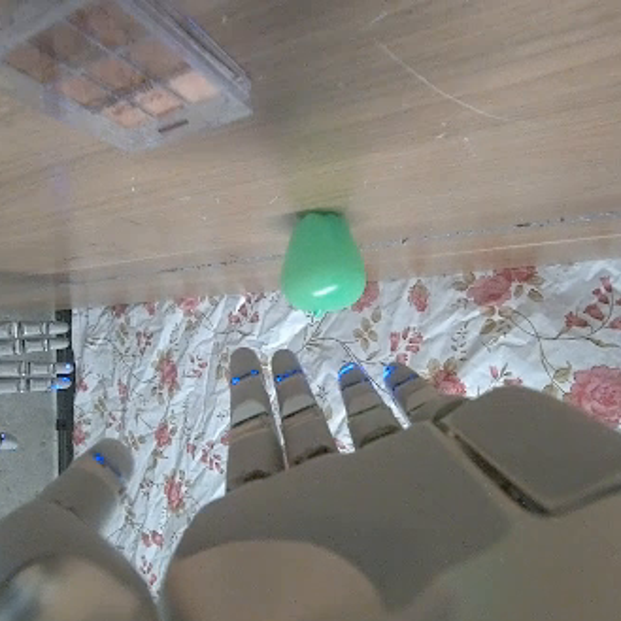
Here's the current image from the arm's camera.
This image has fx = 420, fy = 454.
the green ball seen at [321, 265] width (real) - 6.2cm
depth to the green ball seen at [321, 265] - 32.9cm
